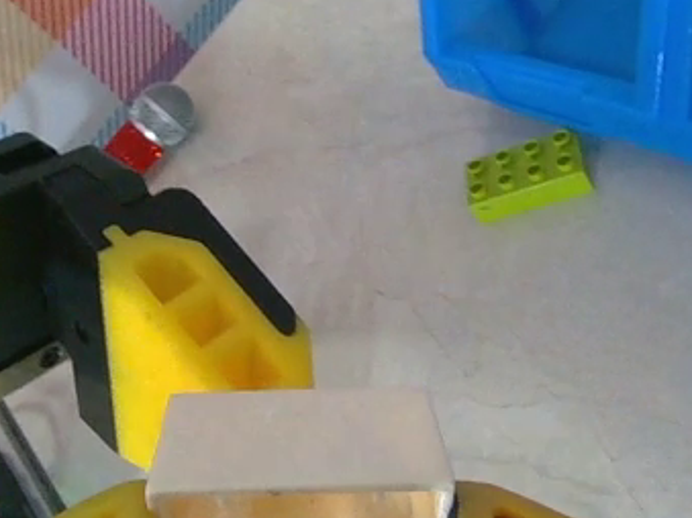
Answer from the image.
(1) From the camera's view, the lime green lego at pixel (537,174) is on which side of the beige lego at pixel (301,504): right or left?
Solution: Right.
(2) If the lime green lego at pixel (537,174) were packed so it is in the same image column as the beige lego at pixel (301,504), would that mean pushing it right?
Solution: No.
(3) Suppose the image is rotated 180 degrees. Which of the beige lego at pixel (301,504) or the lime green lego at pixel (537,174) would end up nearer the top edge?
Solution: The beige lego.
(4) Should the photographer's focus distance for the beige lego at pixel (301,504) be set farther or nearer compared with that for the lime green lego at pixel (537,174)?
Solution: Nearer.
